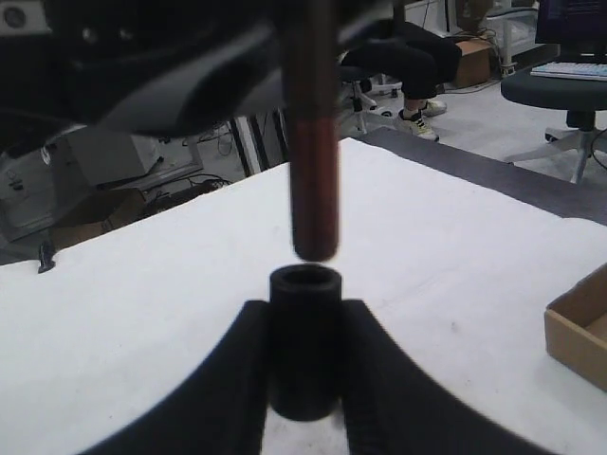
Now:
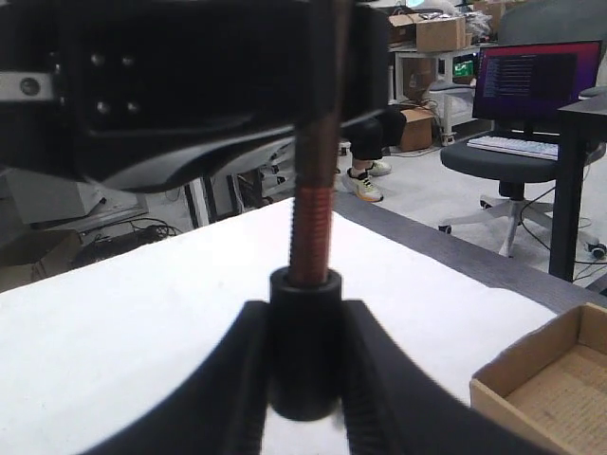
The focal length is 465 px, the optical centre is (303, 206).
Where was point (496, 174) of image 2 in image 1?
[563, 104]
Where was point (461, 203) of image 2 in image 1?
[524, 138]
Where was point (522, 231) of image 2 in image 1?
[592, 164]
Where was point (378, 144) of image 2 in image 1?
[431, 81]
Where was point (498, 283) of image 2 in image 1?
[571, 213]
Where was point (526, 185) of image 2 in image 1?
[598, 113]
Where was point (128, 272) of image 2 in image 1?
[187, 221]
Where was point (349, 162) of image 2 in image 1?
[401, 104]
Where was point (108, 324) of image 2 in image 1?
[173, 270]
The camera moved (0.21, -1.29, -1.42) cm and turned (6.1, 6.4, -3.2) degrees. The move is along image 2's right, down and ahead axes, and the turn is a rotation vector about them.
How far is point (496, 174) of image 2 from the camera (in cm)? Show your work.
Match in image 1: (563, 104)
Lens distortion: small
Without the rotation = (563, 104) rotated by (-6.1, -6.4, 3.2) degrees = (499, 171)
Disparity in x = 499 - 496 = 3 px, too small to triangulate
Estimated depth ≈ 179.3 cm
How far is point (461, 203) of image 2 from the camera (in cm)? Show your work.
Match in image 1: (524, 138)
Lens distortion: small
Without the rotation = (524, 138) rotated by (-6.1, -6.4, 3.2) degrees = (464, 200)
Disparity in x = 464 - 461 = 3 px, too small to triangulate
Estimated depth ≈ 246.8 cm
